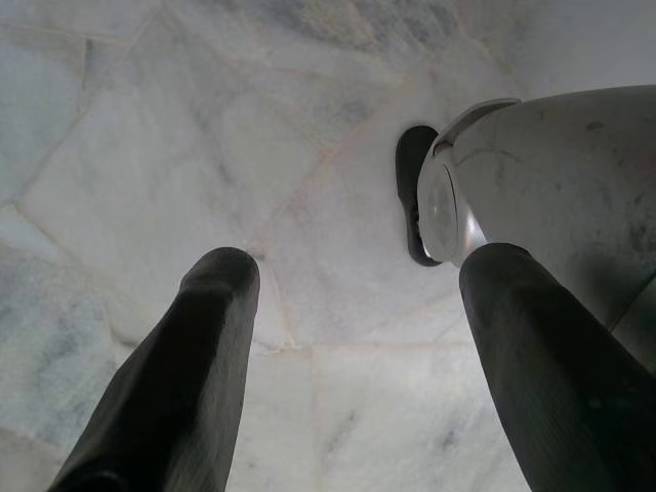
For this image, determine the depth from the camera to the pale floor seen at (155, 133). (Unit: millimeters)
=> 577 mm
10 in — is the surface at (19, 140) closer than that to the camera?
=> No
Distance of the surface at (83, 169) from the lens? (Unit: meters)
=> 0.589 m
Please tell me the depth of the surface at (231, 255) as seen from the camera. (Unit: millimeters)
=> 95 mm
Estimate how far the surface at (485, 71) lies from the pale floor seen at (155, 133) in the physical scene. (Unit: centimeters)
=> 45.5 cm
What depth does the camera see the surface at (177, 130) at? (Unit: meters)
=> 0.575 m
